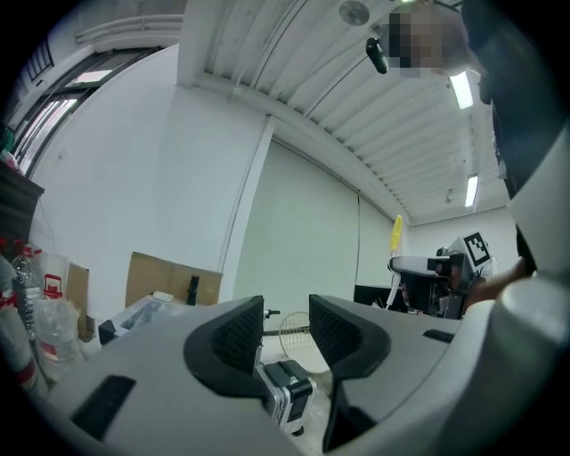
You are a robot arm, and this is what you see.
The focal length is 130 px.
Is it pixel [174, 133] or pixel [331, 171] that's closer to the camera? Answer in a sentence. Looking at pixel [174, 133] and pixel [331, 171], what sits nearer the lens is pixel [174, 133].
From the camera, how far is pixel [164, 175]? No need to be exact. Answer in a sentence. From the lens, pixel [164, 175] is about 0.7 metres away.
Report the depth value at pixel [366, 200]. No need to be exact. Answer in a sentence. By my estimate, pixel [366, 200] is 2.4 metres from the camera.
